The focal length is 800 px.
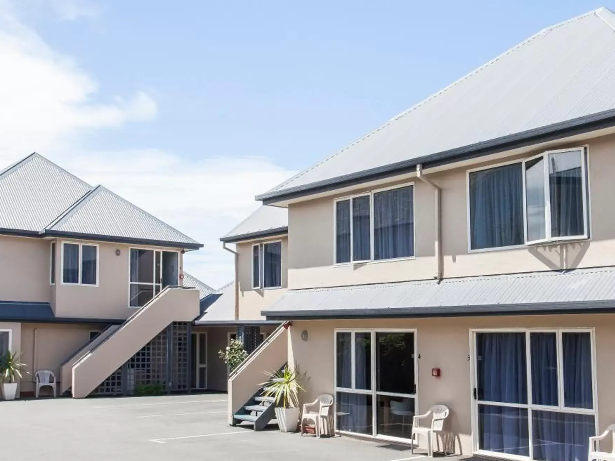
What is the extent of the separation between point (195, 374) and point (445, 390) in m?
17.9

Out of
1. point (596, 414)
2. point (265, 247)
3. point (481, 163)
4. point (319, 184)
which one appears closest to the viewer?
point (596, 414)

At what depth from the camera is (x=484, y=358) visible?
13.7m

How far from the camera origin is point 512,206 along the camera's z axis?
44.1 ft

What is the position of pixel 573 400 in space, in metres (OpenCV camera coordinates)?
(4.13, 2.65, 12.09)

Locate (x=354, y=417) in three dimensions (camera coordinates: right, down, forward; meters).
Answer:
(0.98, 3.94, 16.69)

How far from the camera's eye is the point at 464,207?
1439cm

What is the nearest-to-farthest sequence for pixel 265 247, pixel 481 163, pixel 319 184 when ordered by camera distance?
pixel 481 163, pixel 319 184, pixel 265 247

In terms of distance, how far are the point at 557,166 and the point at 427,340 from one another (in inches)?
167

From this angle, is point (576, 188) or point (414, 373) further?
point (414, 373)

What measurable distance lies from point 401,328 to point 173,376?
15.9m

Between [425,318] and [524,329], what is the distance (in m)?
2.22

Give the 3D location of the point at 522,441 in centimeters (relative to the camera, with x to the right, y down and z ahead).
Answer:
(355, 350, 1295)

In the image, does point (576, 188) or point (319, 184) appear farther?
point (319, 184)

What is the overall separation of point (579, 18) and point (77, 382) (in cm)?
1949

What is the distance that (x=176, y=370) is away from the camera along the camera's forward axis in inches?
1172

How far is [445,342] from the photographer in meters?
14.5

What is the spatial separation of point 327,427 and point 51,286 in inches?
606

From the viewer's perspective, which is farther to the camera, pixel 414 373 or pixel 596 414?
pixel 414 373

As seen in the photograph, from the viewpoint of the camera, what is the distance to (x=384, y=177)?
1573cm

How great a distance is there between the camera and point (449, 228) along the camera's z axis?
14.7 m

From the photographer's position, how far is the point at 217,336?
3056cm

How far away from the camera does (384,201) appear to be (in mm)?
16219
